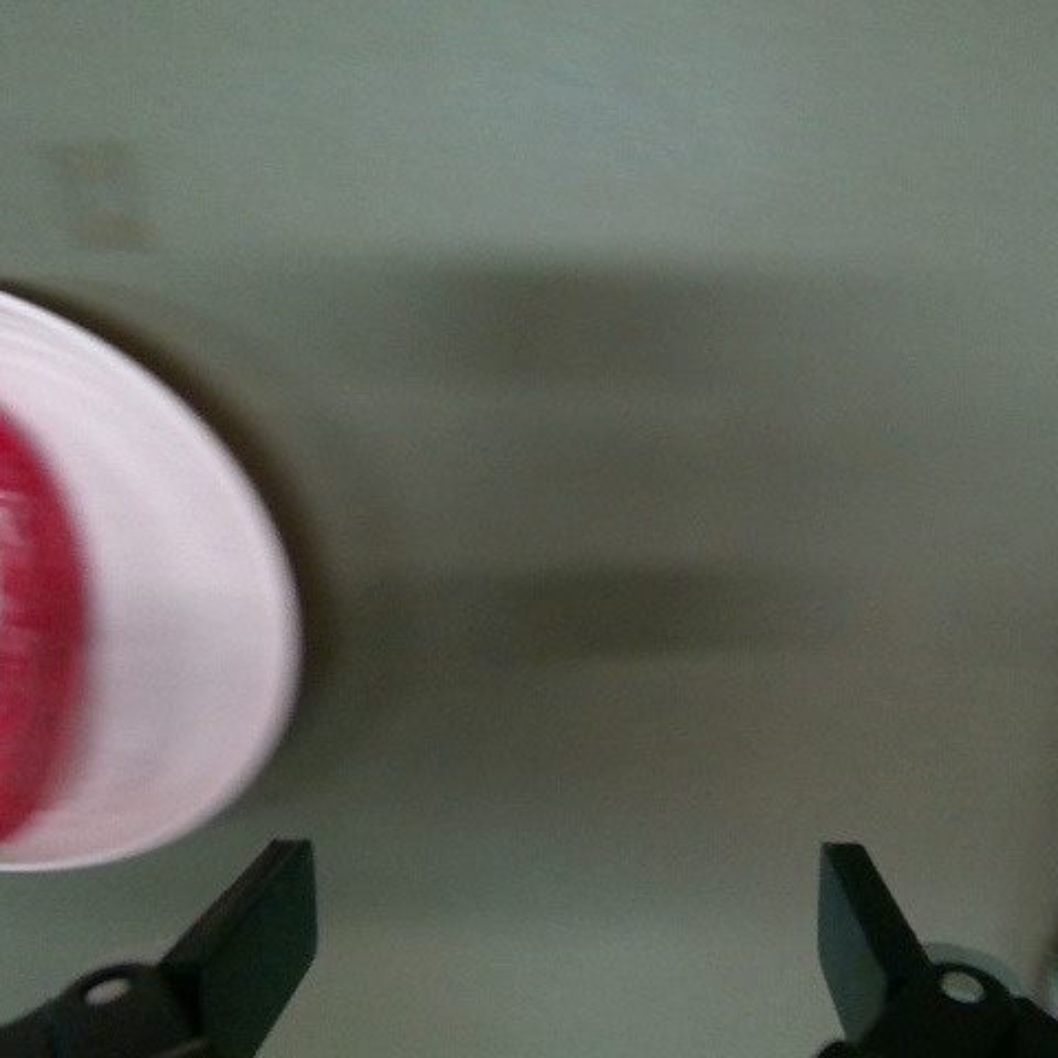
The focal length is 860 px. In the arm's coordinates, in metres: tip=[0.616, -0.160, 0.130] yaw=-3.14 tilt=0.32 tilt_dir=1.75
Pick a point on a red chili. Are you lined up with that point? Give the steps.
Red chili: at (7, 761)
Where the gripper would land: (568, 560)
Offset right in the picture ≈ -0.181 m
Offset up in the picture ≈ -0.047 m
Picture right, in the arm's axes = (cos(yaw), sin(yaw)) = (cos(-3.14), sin(-3.14)) = (-1.000, -0.002)
Picture up, in the arm's axes = (-sin(yaw), cos(yaw)) = (0.002, -1.000)
Move = offset right · picture right + offset up · picture up = -0.181 · (-1.000, -0.002) + (-0.047) · (0.002, -1.000) = (0.181, 0.047) m
Target = tip + move = (0.616, -0.160) + (0.181, 0.047) = (0.797, -0.113) m
Distance to move = √(0.181² + 0.047²) = 0.187 m
Lined up (within 0.02 m)? 0.187 ≥ 0.02, so no
